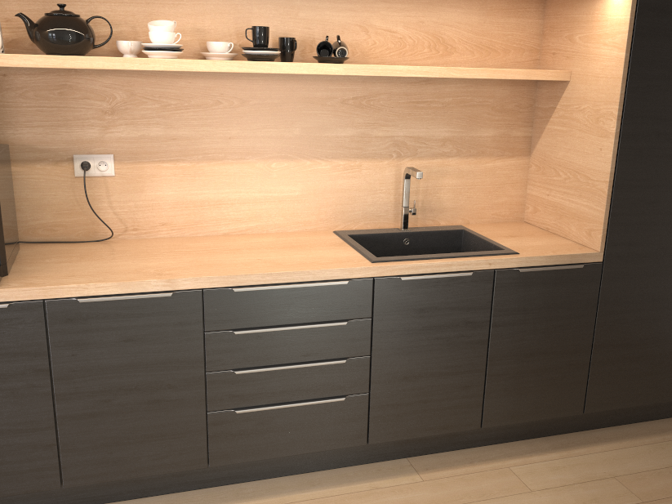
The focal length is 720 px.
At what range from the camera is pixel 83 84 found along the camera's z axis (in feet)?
9.08

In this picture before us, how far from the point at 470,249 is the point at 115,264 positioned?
150 centimetres

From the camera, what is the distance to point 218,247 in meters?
2.86

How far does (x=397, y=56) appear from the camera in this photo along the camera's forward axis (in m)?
3.09

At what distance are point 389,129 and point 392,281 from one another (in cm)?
80

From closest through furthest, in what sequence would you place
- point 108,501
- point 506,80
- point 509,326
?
point 108,501 < point 509,326 < point 506,80

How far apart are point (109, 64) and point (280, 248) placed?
0.90 metres

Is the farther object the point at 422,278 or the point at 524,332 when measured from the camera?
the point at 524,332

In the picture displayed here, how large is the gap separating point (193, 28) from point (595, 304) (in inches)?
77.2

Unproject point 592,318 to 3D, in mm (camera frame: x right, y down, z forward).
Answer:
(1075, 281, 2998)

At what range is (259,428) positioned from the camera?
2677 mm

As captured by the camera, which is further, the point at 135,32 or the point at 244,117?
the point at 244,117

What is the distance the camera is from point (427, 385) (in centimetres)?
284

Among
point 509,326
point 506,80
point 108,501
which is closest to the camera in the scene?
point 108,501

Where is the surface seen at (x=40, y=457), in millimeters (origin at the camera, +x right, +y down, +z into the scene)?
(-1001, 698, 2465)

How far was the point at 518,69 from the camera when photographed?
298cm

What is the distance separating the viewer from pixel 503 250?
2890 millimetres

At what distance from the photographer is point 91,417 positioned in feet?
8.14

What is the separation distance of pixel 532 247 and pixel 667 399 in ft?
3.32

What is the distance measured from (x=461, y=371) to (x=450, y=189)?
88cm

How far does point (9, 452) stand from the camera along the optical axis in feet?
7.97

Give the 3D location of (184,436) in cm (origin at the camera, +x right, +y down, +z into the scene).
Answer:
(-54, 66, 260)
